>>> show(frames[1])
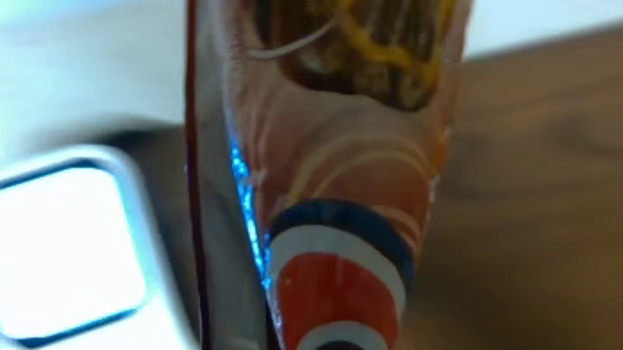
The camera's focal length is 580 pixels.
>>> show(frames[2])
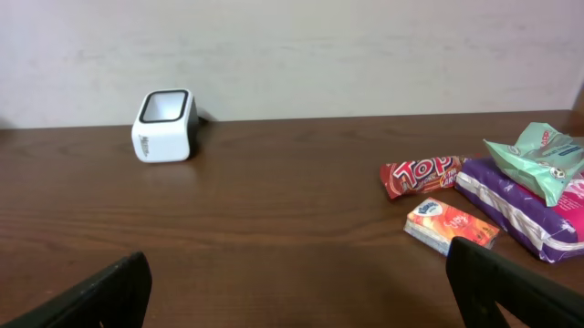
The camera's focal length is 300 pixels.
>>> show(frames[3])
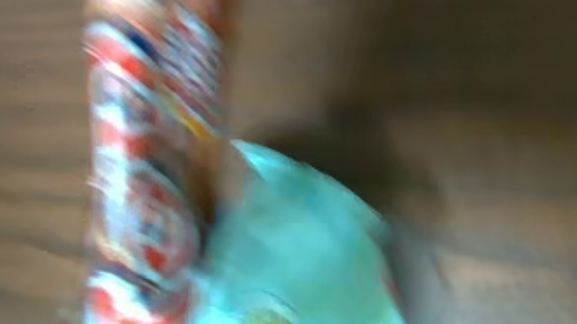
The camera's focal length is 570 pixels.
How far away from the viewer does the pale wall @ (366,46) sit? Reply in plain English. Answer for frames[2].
The depth of the pale wall @ (366,46) is 531mm.
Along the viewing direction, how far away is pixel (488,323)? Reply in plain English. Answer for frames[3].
Pixel (488,323) appears at a camera distance of 157mm.
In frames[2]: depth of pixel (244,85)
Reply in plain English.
From the lens, pixel (244,85) is about 567mm away.
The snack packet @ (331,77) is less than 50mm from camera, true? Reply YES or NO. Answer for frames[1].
NO.
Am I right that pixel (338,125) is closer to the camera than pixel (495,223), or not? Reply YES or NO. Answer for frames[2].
NO.
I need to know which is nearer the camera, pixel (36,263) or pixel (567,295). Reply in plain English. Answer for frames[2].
Depth-wise, of pixel (36,263) and pixel (567,295), the nearer is pixel (567,295).
